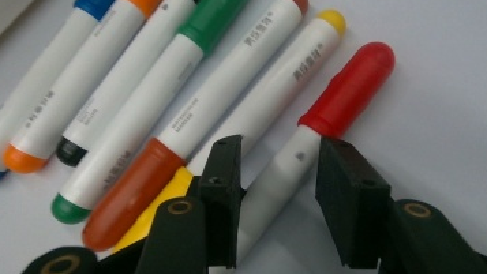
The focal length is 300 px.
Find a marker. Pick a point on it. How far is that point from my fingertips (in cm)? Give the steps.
Where the fingertips would meet: pixel (274, 155), depth ≈ 11.2 cm
Marker: pixel (93, 177), depth ≈ 11.7 cm
Forward = object depth - fingertip depth = 11.7 - 11.2 = 0.5 cm
Right of the fingertips ≈ -7.1 cm
Down from the fingertips ≈ 0.9 cm
Total distance = √(forward² + right² + down²) = √(0.5² + (-7.1)² + 0.9²) = 7.2 cm
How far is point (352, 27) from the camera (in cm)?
13.6
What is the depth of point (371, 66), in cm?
11.4
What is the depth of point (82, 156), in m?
0.122
